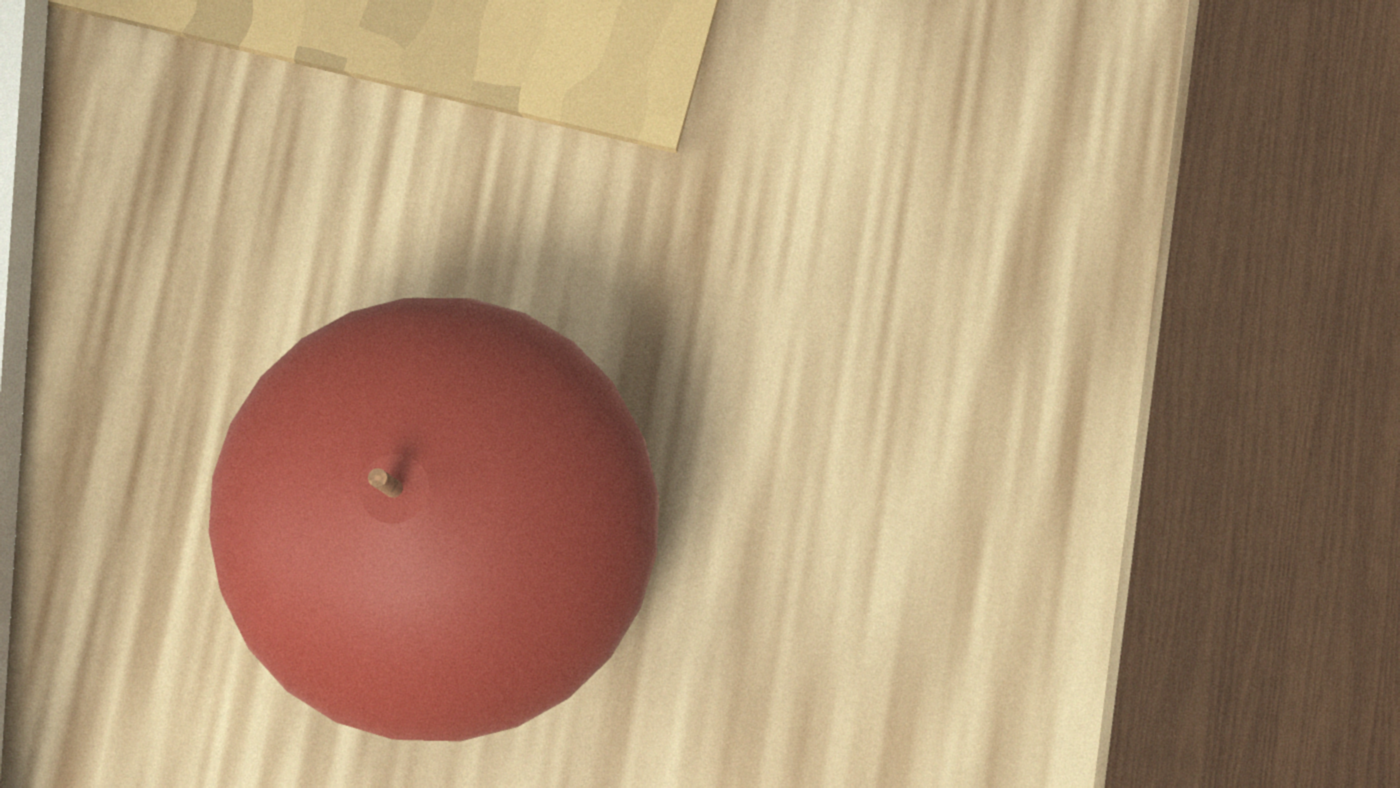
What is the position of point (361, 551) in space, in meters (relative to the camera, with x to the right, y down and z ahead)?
(-0.046, 0.022, 0.268)

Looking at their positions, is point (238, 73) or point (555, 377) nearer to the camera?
point (555, 377)

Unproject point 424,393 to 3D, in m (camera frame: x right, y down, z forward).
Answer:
(-0.038, 0.000, 0.273)

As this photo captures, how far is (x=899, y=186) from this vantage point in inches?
13.26

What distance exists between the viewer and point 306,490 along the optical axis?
271 mm

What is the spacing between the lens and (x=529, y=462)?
27.2 centimetres

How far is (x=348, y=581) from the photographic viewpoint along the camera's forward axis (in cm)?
26.8

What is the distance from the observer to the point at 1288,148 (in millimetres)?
1301

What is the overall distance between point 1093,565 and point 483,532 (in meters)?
0.109

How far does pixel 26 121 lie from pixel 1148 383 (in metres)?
0.197

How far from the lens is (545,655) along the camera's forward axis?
27.8cm

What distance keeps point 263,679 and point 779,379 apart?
100 mm

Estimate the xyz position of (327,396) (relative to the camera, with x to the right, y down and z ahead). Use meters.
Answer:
(-0.052, 0.000, 0.275)

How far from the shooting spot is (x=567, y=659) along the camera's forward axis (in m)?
0.281

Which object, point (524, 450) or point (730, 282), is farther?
point (730, 282)

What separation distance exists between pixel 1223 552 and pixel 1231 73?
0.322 m

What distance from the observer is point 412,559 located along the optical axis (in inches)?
10.53

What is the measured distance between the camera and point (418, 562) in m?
0.267

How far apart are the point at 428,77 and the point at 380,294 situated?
0.039 meters

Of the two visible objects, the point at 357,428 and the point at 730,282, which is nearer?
the point at 357,428

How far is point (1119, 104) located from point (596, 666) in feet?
0.439
